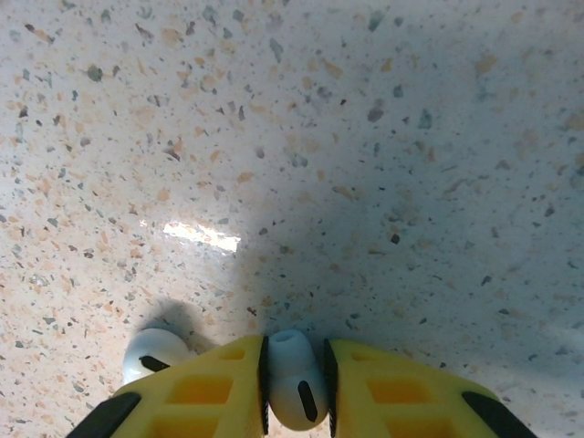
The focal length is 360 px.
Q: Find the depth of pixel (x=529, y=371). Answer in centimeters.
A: 8.3
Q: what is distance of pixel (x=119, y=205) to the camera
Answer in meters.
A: 0.089
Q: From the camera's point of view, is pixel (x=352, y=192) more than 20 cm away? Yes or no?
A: No
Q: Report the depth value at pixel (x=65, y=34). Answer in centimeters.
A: 7.8
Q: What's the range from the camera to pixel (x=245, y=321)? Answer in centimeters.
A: 9.4
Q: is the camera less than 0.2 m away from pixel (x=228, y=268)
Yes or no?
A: Yes
